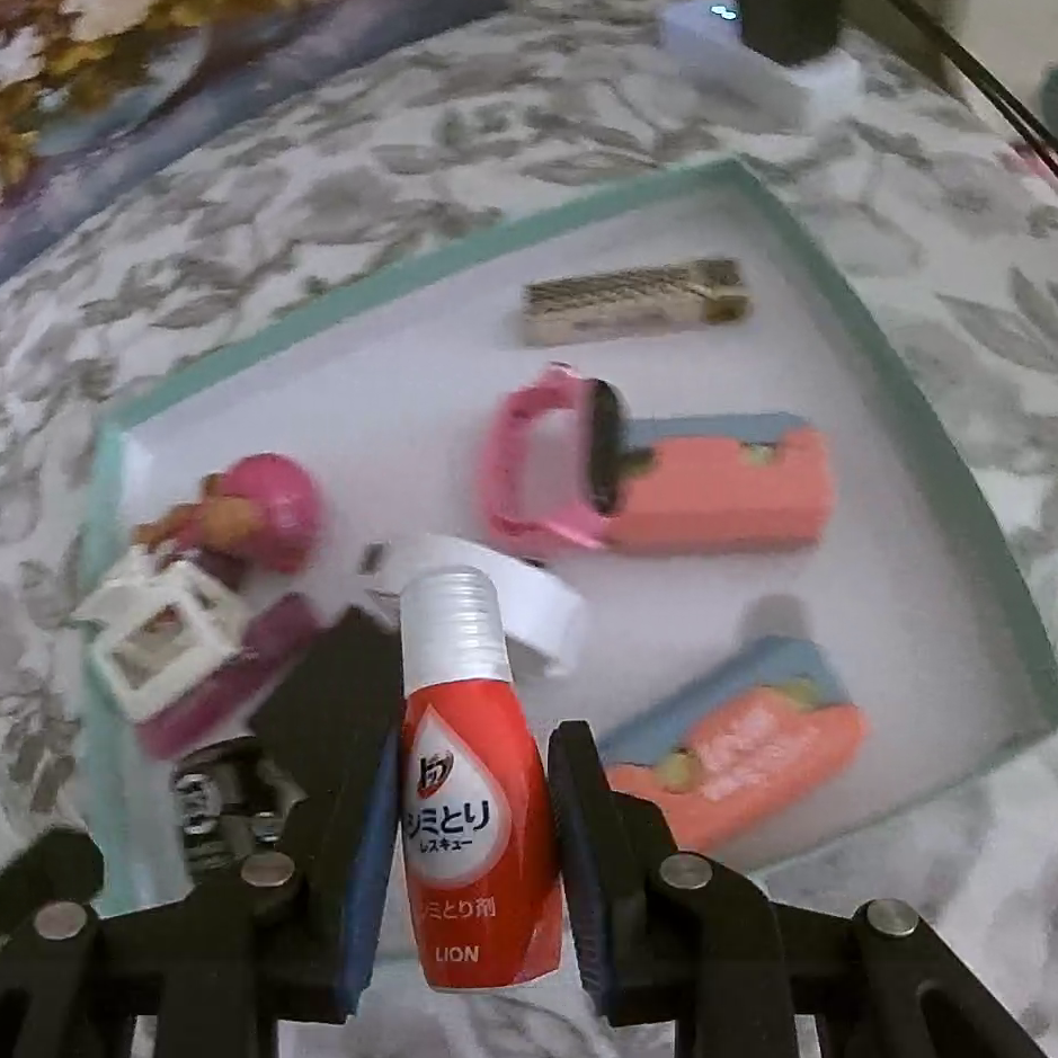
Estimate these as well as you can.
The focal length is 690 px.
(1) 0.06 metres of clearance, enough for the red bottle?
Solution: yes
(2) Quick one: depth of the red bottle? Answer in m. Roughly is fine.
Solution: Depth: 0.10 metres.
